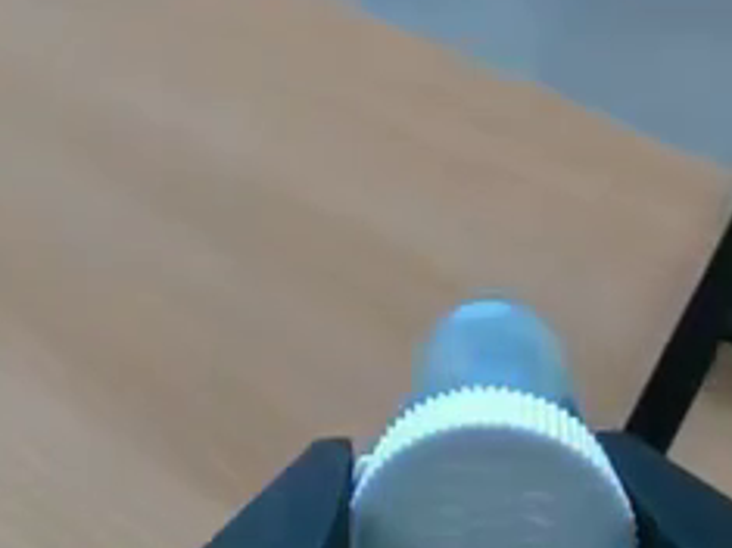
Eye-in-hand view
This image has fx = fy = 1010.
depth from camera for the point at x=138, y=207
11.8 in
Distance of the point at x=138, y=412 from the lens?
10.8 in
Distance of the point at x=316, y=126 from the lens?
11.9 in
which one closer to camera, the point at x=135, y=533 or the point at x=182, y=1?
the point at x=135, y=533
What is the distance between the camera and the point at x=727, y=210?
10.7 in
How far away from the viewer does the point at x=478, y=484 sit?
3.3 in
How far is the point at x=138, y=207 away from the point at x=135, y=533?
3.8 in
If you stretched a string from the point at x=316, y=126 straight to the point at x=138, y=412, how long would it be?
3.9 in
